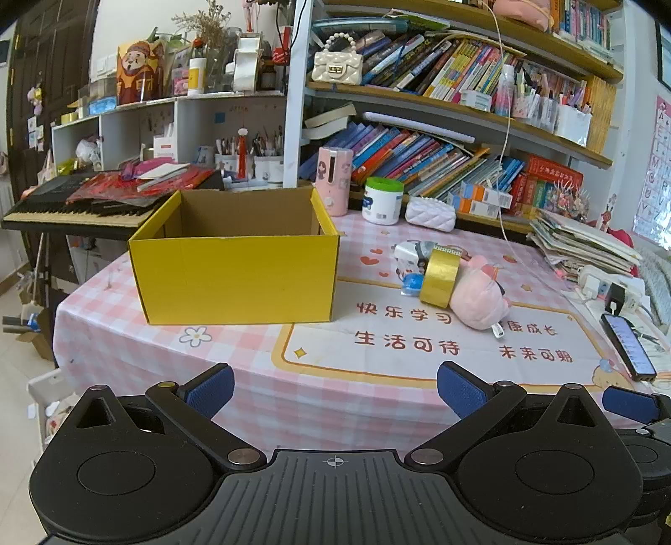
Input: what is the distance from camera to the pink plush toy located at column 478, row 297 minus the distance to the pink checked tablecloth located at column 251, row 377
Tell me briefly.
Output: That's about 6.4 centimetres.
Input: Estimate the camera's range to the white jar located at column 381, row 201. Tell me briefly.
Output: 72.3 centimetres.
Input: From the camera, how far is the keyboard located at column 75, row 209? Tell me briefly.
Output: The camera is 68.3 centimetres from the keyboard located at column 75, row 209.
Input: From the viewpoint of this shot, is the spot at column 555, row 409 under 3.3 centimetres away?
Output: no
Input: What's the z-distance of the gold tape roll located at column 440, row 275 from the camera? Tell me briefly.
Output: Depth: 42.8 centimetres.
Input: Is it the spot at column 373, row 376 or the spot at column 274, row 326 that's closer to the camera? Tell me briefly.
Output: Pretty sure it's the spot at column 373, row 376.
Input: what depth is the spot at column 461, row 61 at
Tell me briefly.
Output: Estimated at 65.4 centimetres.
